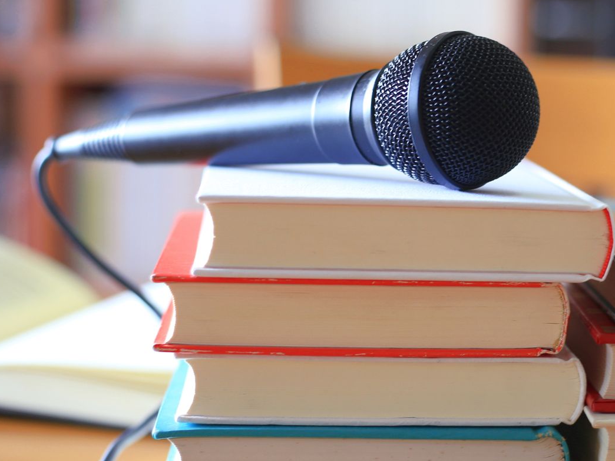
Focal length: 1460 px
The camera's distance to the microphone comes out to 47.9 cm.
